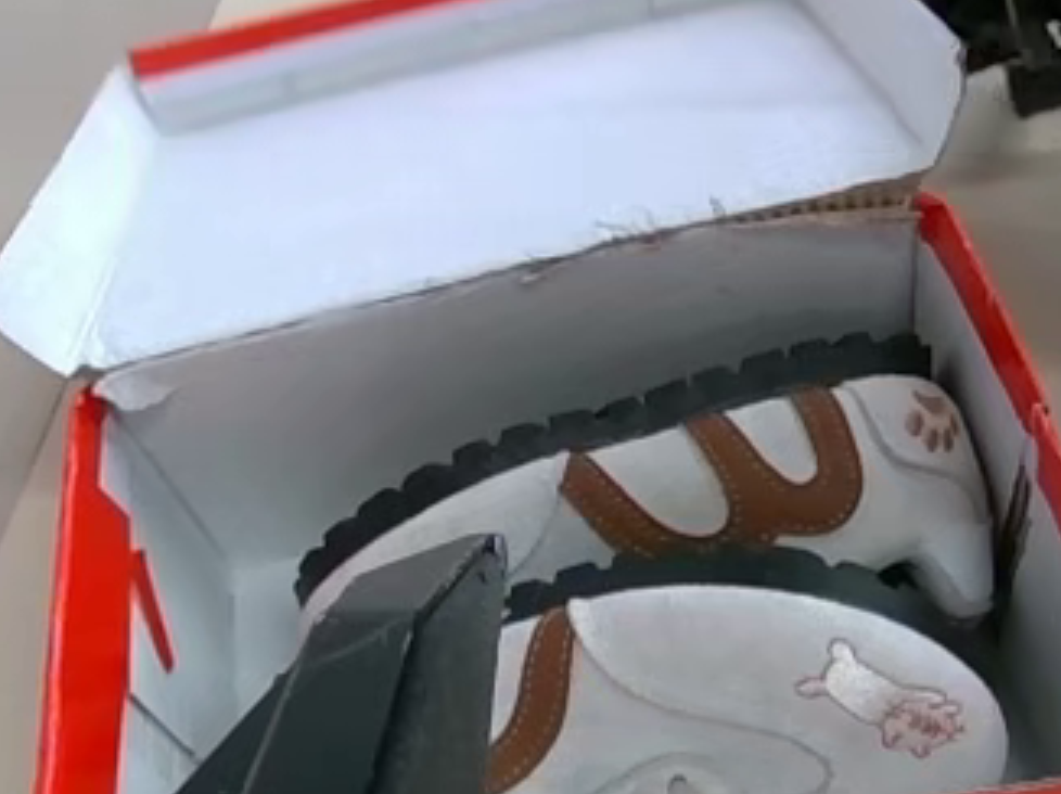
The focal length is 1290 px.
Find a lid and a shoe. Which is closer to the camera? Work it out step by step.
Lid: pixel (379, 144), depth ≈ 32.3 cm
Shoe: pixel (691, 730), depth ≈ 23.1 cm
Comparison: 23.1 < 32.3
Closer to the camera: shoe
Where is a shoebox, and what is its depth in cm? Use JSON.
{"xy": [349, 239], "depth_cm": 28.9}
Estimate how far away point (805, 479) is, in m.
0.264
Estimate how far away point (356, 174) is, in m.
0.313
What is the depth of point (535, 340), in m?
0.287
